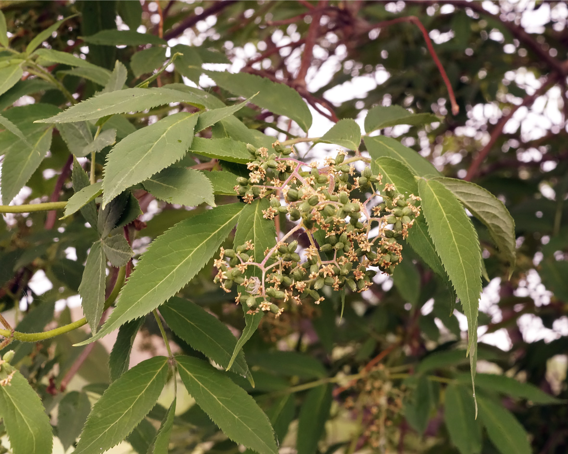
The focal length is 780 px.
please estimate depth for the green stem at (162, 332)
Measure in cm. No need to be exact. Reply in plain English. The green stem at (162, 332) has a depth from the camera of 42 cm.
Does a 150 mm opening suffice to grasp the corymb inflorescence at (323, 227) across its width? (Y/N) Y.
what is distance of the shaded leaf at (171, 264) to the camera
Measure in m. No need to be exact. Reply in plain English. Along the camera's viewing axis, the shaded leaf at (171, 264) is 0.36 m out.
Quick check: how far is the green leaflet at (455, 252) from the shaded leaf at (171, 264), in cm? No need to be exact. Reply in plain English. The distance from the green leaflet at (455, 252) to the shaded leaf at (171, 264) is 13 cm.
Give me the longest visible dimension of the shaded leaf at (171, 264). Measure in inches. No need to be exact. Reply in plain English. In real life, the shaded leaf at (171, 264) is about 4 in long.
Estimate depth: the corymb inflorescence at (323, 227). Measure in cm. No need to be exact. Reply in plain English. In this image, the depth of the corymb inflorescence at (323, 227) is roughly 36 cm.
